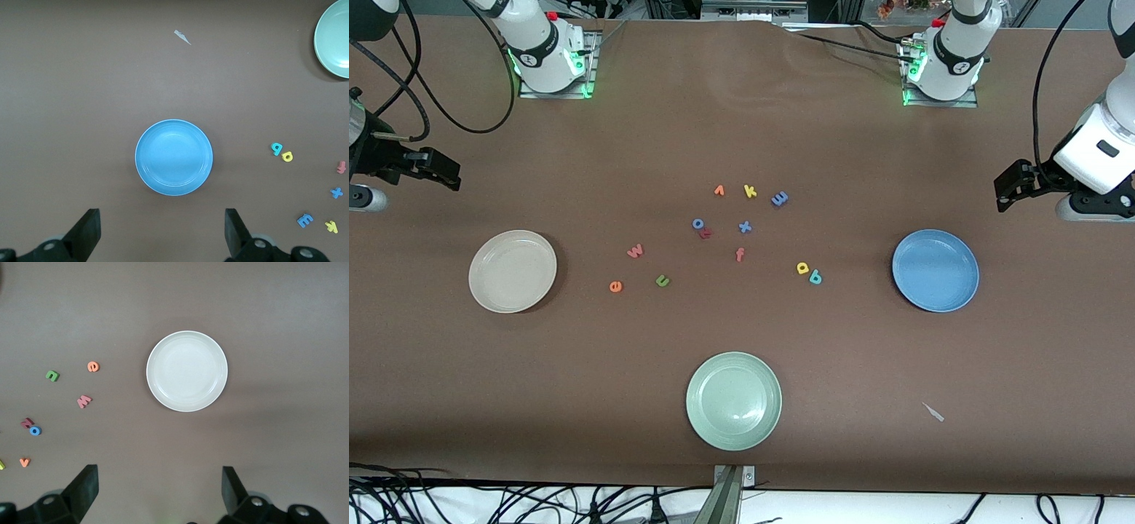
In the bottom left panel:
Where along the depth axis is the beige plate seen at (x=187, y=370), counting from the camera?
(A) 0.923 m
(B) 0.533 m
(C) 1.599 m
(B)
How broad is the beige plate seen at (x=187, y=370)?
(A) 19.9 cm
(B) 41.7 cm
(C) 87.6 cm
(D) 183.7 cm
(A)
